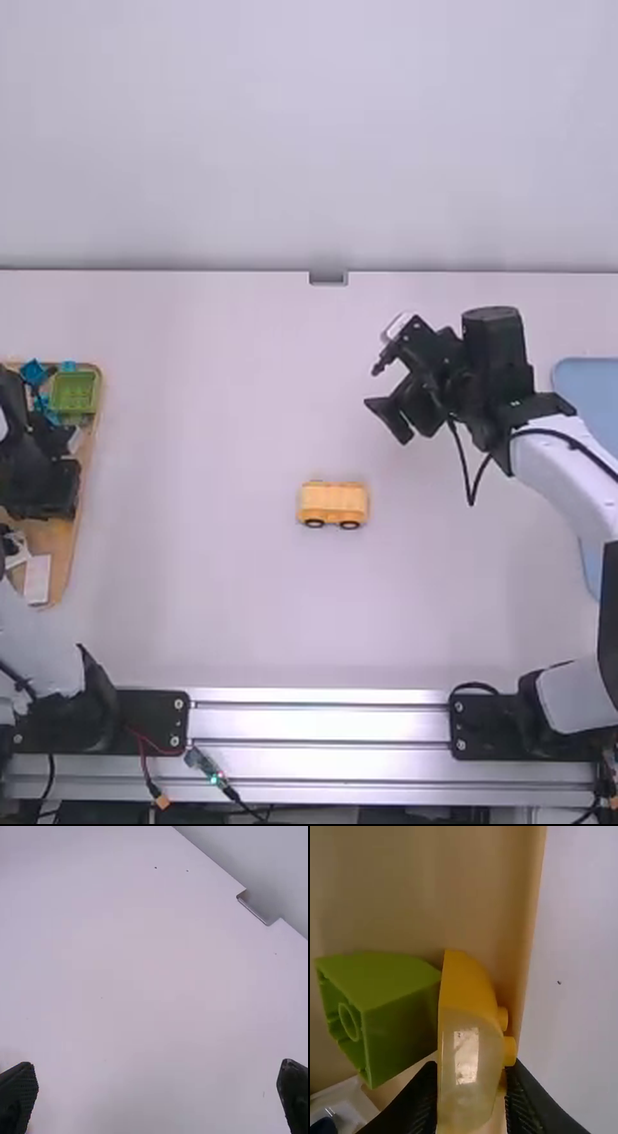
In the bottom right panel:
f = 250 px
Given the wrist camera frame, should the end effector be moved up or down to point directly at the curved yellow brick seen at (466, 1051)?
up
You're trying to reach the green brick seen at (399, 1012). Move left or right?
left
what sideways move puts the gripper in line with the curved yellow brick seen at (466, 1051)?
left by 0.2 cm
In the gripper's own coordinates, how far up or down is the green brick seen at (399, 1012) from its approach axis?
up by 3.5 cm
